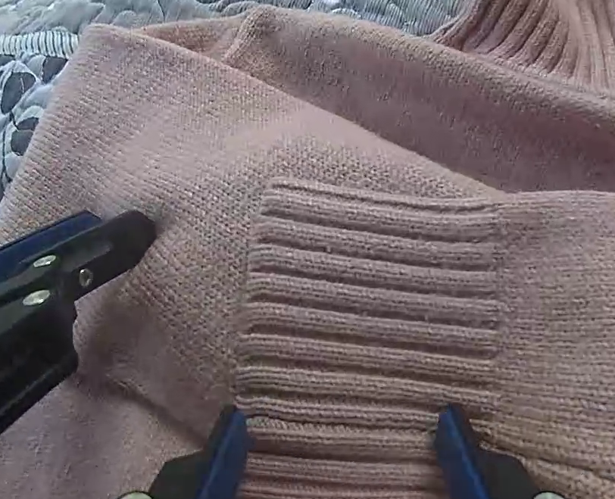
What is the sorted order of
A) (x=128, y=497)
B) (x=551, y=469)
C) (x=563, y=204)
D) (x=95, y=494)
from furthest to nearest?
(x=95, y=494)
(x=563, y=204)
(x=551, y=469)
(x=128, y=497)

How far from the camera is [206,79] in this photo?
0.185 meters

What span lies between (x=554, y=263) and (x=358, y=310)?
2.24 inches

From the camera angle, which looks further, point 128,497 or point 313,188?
point 313,188

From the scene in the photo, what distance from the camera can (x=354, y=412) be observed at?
0.121 m

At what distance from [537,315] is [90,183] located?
164mm

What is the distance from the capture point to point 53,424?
0.502 ft

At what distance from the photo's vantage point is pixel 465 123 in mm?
165

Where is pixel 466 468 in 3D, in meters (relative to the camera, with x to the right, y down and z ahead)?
(0.033, 0.046, 0.086)

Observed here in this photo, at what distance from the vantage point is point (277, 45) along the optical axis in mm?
198

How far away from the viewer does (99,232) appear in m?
0.142

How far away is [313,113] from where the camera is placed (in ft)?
0.578

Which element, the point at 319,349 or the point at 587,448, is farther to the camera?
the point at 319,349

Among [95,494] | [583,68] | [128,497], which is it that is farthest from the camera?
[583,68]

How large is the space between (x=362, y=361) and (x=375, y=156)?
6.8 centimetres

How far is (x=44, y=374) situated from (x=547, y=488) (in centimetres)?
12.1

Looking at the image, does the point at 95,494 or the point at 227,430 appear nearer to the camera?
the point at 227,430

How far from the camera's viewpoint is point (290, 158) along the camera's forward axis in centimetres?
15.6

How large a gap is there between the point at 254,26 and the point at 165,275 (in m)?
0.127

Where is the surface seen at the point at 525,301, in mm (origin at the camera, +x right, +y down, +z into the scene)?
(59, 13, 116)

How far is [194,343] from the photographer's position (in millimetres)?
144

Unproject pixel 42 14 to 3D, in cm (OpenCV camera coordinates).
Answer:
(-19.6, -17.8, 27.0)
